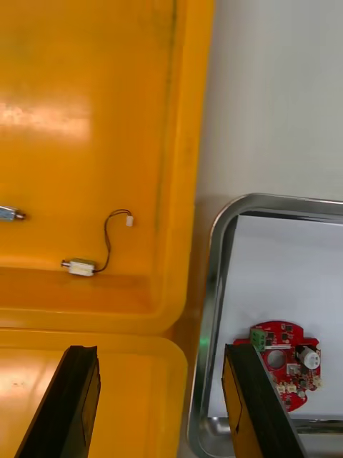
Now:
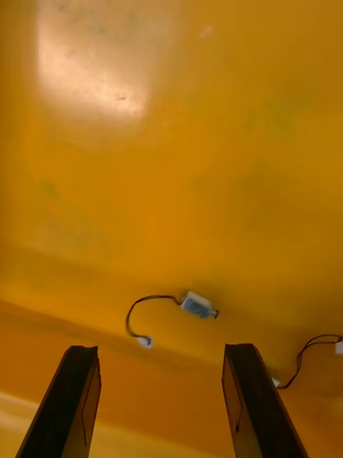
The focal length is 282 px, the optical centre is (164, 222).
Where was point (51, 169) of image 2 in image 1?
out of view
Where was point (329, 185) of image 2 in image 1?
[70, 94]
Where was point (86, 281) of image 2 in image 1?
out of view
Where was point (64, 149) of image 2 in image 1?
out of view
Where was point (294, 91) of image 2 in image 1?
[21, 32]
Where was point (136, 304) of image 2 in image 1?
out of view
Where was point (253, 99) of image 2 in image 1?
out of view
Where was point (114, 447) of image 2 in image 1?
out of view
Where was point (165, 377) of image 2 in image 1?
out of view
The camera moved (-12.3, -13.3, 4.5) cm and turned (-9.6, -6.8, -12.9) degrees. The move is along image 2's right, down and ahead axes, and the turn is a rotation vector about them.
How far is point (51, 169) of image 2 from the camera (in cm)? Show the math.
In image 1: out of view, so can't triangulate
Estimated depth ~ 18.7 cm
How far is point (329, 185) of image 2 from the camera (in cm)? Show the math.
In image 1: (70, 94)
Lens distortion: small
With the camera's turn undone = (70, 94) rotated by (9.6, 6.8, 12.9) degrees = (136, 21)
Shift in x = 136 - 329 = -193 px
Pixels from centre = 136 - 164 = -28 px
Depth = (focal length * move right - pixels from centre * move ahead) / shift = (282 * (-12.3) - (-28) * 4.5) / (-193) = (-3468.6 - (-126)) / (-193) = -3342.6 / (-193) = 17.3 cm
